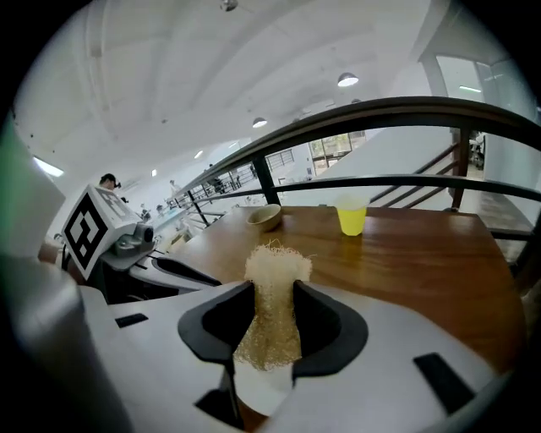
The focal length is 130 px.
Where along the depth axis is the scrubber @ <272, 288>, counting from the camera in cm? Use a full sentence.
The scrubber @ <272, 288> has a depth from the camera of 9.5 cm.
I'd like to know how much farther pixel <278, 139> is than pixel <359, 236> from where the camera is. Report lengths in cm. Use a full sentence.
The extra depth of pixel <278, 139> over pixel <359, 236> is 19.0 cm.
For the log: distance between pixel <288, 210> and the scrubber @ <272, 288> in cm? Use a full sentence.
A string stretched from pixel <288, 210> to the scrubber @ <272, 288> would measure 40.4 cm.
